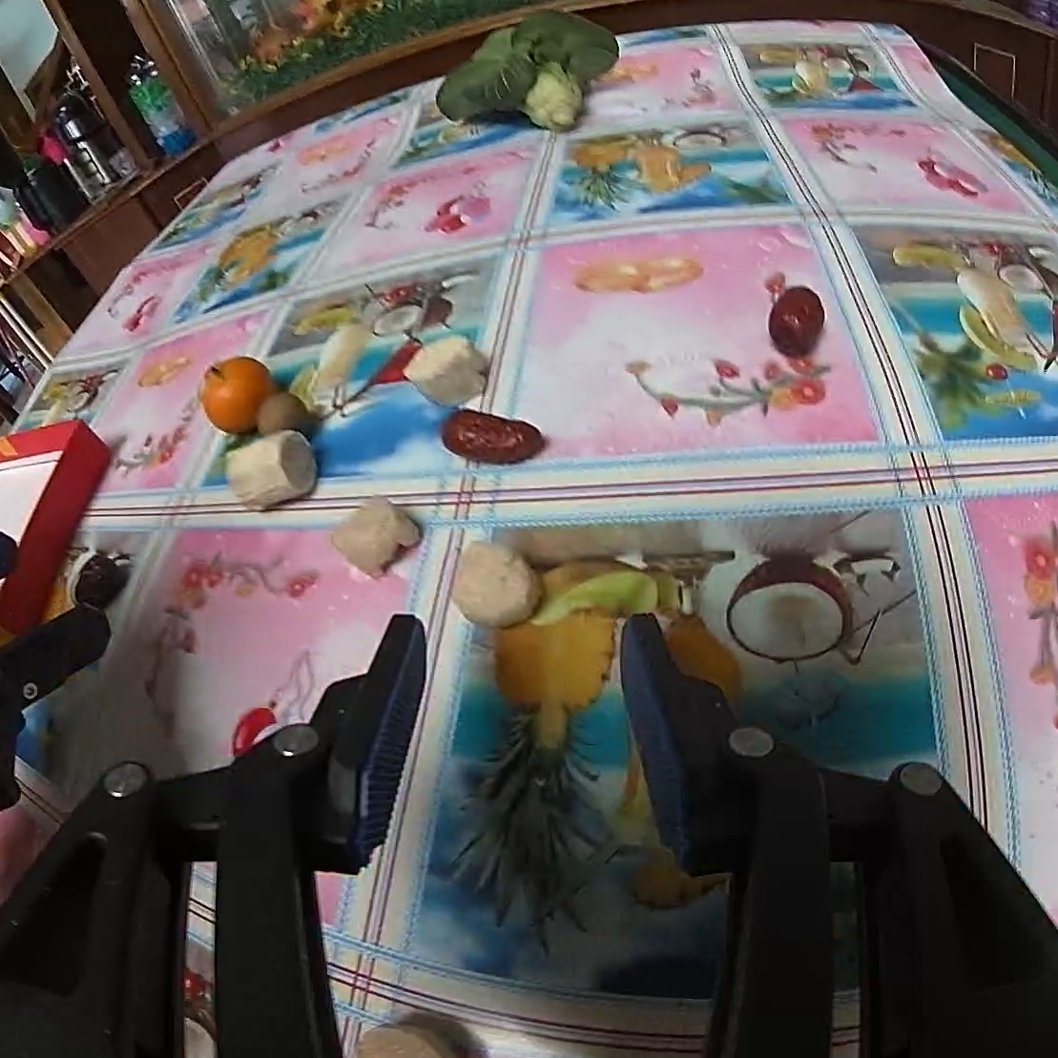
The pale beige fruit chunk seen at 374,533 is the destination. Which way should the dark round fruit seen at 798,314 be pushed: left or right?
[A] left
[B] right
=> [A]
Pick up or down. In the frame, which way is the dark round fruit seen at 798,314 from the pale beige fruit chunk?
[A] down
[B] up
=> [B]
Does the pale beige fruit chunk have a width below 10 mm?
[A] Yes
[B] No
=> [B]
